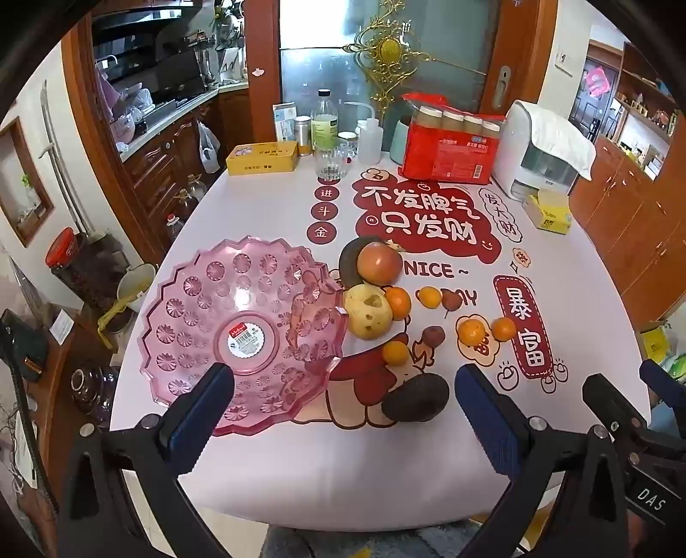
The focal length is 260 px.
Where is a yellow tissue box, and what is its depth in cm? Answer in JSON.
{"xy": [551, 210], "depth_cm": 52.7}
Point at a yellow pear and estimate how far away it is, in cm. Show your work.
Location: (369, 311)
Endpoints: (362, 284), (374, 339)
Apparent size = sqrt((374 - 362)^2 + (339 - 284)^2) = 56 px
Physical size: about 7.3 cm
Distance from the camera = focal length * physical size / apparent size = 260 * 7.3 / 56 = 33.9 cm
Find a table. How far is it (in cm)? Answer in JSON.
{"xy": [300, 464], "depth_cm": 26.3}
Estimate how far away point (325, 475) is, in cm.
25.6
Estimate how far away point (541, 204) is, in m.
0.538
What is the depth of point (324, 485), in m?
0.249
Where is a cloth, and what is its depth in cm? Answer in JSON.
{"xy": [546, 147], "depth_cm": 43.9}
